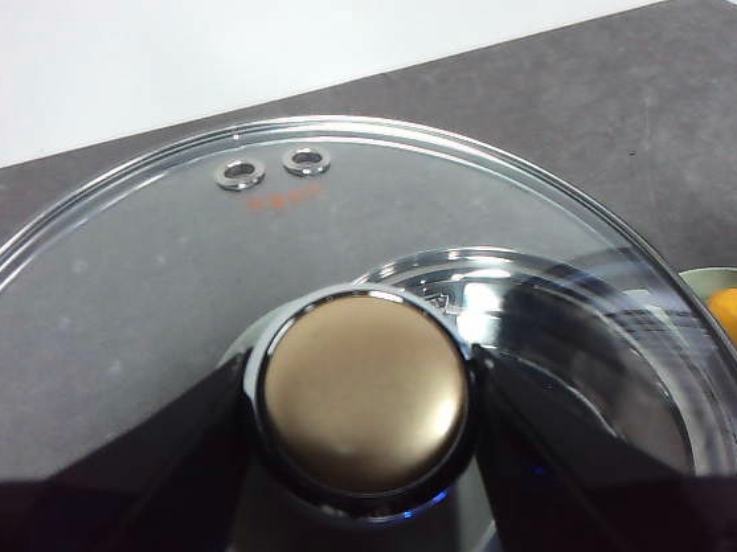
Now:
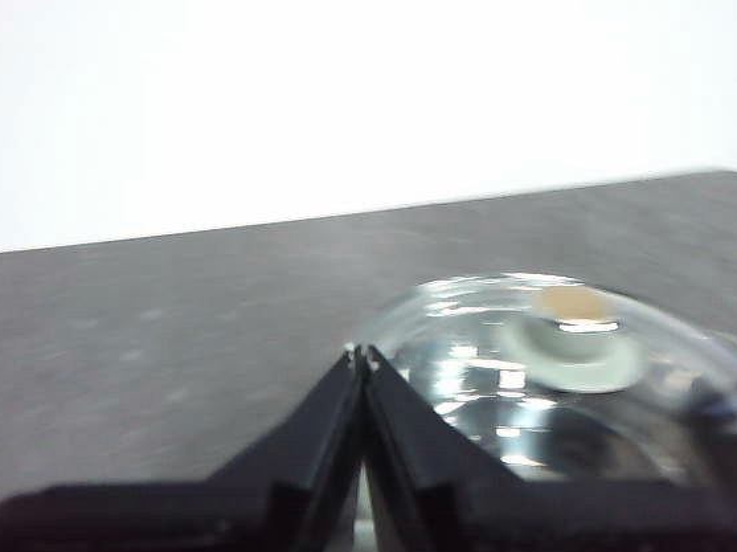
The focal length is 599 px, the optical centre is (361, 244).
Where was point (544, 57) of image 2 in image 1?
out of view
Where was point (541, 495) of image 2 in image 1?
on the gripper
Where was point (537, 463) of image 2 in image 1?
hidden
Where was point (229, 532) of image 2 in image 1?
on the gripper
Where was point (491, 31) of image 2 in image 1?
out of view
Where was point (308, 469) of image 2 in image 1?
on the gripper
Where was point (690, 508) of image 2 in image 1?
on the gripper
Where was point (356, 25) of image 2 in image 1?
out of view
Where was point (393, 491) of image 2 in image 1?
on the gripper
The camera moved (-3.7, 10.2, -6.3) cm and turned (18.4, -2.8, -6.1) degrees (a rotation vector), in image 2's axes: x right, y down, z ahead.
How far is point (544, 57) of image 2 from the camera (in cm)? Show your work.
Same point in image 1: out of view, so can't triangulate
Depth by eye ~ 82.1 cm
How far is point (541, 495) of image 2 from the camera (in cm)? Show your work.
Same point in image 1: it moves with the camera, so can't triangulate
Depth by eye ~ 5.5 cm
